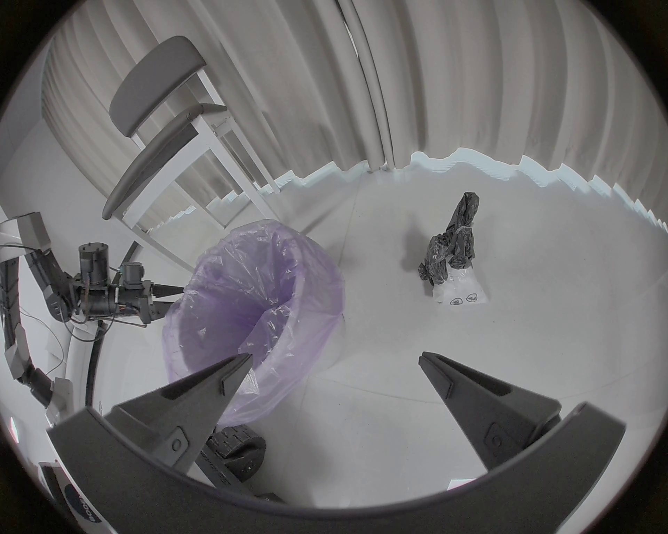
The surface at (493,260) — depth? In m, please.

0.329 m.

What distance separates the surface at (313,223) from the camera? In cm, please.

58.8 cm.

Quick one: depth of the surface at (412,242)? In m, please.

0.428 m.

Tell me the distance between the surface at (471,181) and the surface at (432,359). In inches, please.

25.1 in.

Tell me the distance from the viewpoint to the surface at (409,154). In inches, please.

20.1 in.

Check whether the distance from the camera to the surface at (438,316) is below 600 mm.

Yep.

